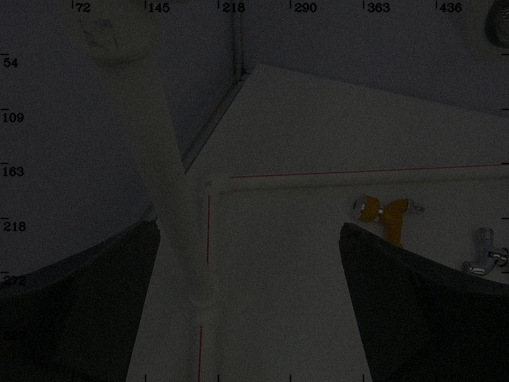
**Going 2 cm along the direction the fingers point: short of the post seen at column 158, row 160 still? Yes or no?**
yes

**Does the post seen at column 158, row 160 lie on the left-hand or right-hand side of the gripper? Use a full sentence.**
With the gripper as reference, the post seen at column 158, row 160 sits to the left.

